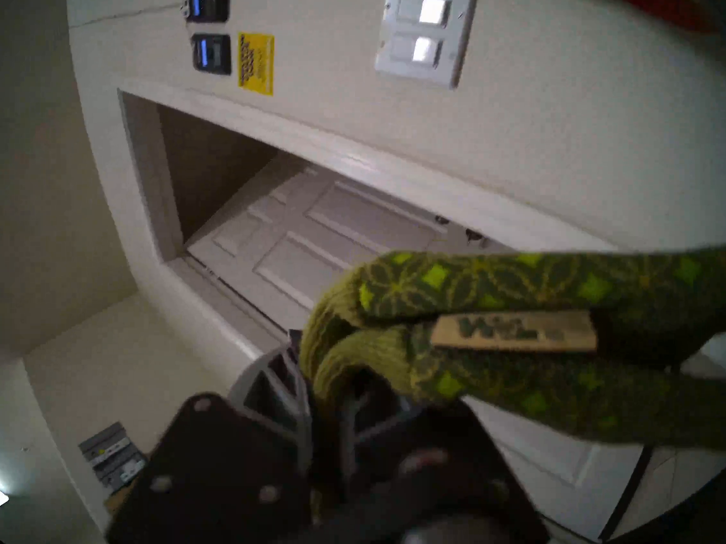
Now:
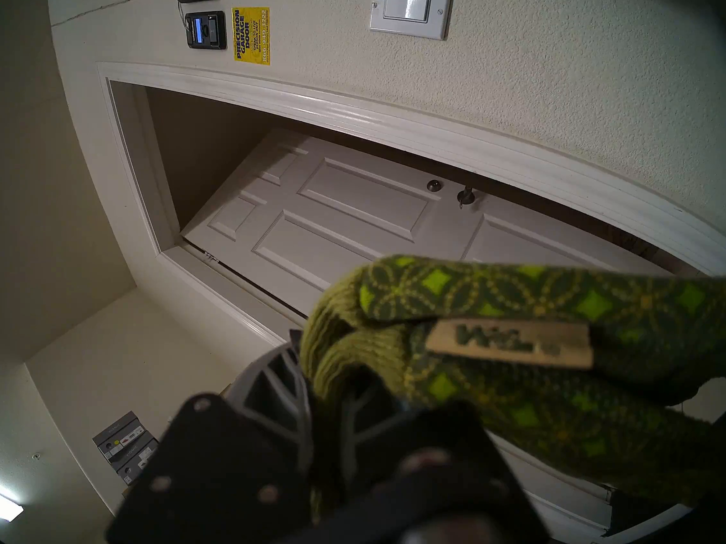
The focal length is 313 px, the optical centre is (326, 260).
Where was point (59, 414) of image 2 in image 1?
[49, 413]
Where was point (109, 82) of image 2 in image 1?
[121, 93]
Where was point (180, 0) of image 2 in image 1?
[187, 19]
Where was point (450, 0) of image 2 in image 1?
[464, 43]
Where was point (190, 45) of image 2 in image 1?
[196, 66]
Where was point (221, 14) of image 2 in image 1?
[227, 38]
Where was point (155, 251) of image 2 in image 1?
[158, 261]
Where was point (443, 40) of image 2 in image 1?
[452, 87]
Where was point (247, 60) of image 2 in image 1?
[250, 88]
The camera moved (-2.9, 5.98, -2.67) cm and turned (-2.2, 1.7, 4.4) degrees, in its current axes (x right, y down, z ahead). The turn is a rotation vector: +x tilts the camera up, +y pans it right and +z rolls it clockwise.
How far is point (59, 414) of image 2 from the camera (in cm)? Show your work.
Match in image 1: (49, 413)
Lens distortion: too large to triangulate
Depth ≈ 144.7 cm
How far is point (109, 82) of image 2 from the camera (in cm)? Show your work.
Match in image 1: (121, 93)
Lens distortion: too large to triangulate
Depth ≈ 95.7 cm
